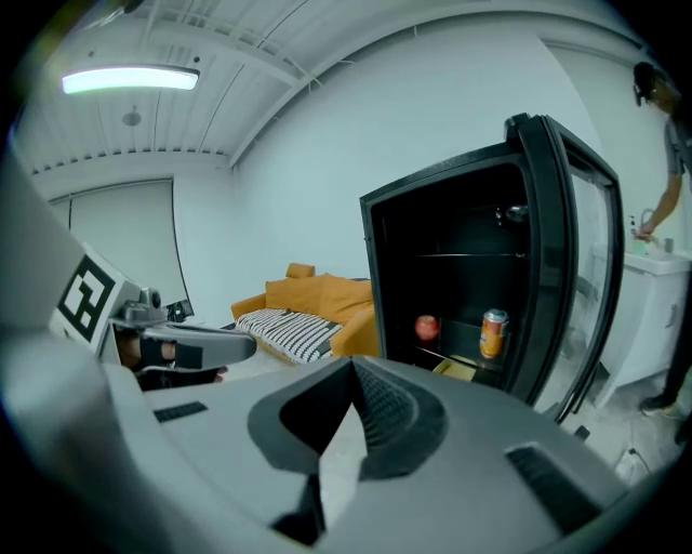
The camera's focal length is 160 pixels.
Operator: As seen in the photo, which lies farther from the camera: the spot at (x=353, y=330) or the spot at (x=231, y=161)?
Robot: That would be the spot at (x=231, y=161).
Operator: From the camera's point of view, is the spot at (x=340, y=319) or the spot at (x=471, y=262) farther away?
Robot: The spot at (x=340, y=319) is further away.
Operator: Is the separation between the spot at (x=295, y=232) and the camera under 2 meters?
Robot: Yes.
Operator: depth of the spot at (x=305, y=233)
Report lengths in metres.
Robot: I'd estimate 1.54 meters.
Operator: I'd like the distance from the camera to the spot at (x=249, y=320). Report lengths in metres.
Robot: I'd say 1.48 meters.
Operator: What's the as-the-crow-flies distance from the spot at (x=231, y=161) to the spot at (x=295, y=232), in metres?
Robot: About 2.10 meters, straight-line.
